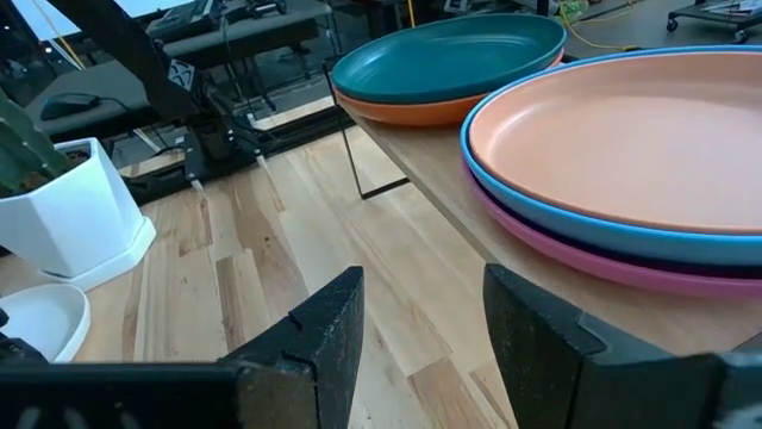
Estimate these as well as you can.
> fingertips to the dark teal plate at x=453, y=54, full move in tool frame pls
The fingertips will meet the dark teal plate at x=453, y=54 after a gripper-frame move of 5.1 cm right, 7.0 cm up and 30.2 cm forward.
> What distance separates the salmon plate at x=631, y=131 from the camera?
Judging by eye, the salmon plate at x=631, y=131 is 22.1 cm from the camera.
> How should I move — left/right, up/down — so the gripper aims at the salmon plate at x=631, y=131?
For a straight-on approach to the salmon plate at x=631, y=131, shift the end effector 12.9 cm right and 2.3 cm up.
